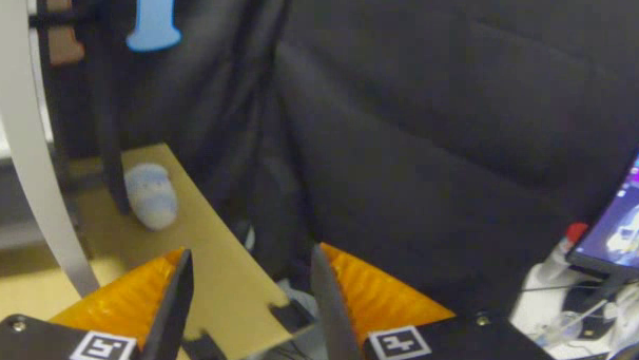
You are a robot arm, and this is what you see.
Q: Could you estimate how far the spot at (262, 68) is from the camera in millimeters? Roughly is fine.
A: 1073 millimetres
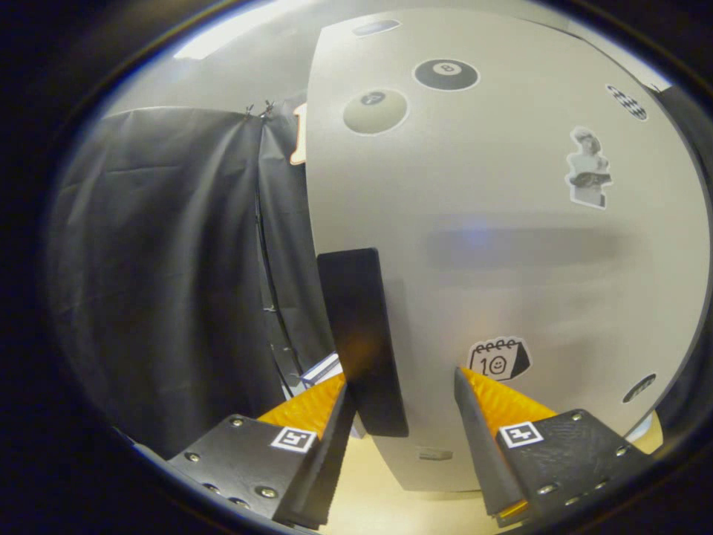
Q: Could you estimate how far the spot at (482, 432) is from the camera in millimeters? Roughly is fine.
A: 64 millimetres
